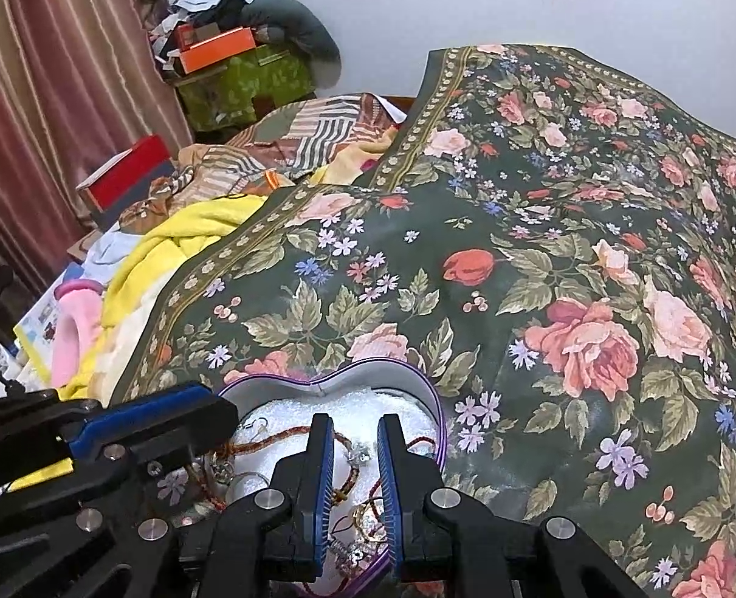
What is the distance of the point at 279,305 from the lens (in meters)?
0.221

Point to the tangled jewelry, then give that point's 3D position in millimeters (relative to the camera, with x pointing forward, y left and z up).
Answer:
(361, 525), at (116, 1, -80)

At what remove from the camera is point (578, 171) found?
0.411 meters

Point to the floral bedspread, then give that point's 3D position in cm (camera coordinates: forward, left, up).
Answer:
[574,273], at (18.8, -11.6, 1.6)

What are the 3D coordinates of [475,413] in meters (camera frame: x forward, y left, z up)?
(0.163, -0.050, -0.052)

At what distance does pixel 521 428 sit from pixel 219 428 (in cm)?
12.5

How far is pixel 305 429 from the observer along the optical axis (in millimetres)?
151

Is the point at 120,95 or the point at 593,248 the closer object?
the point at 593,248

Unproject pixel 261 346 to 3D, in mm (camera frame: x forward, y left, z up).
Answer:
(204, 60, -26)

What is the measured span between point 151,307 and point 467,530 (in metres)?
0.296

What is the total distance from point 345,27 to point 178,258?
1.430 metres

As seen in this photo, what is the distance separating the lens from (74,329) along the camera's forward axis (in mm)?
461

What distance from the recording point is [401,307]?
0.209 metres

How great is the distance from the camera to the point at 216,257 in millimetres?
276

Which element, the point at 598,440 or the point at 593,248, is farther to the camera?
the point at 593,248

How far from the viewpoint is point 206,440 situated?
0.110 m

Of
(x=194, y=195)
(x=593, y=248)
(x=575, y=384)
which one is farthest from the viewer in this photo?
(x=194, y=195)

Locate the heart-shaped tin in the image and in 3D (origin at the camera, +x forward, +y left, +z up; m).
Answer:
(425,395), at (0.145, -0.023, -0.038)

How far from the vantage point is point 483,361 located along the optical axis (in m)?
0.172

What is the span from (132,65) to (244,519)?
6.041 ft
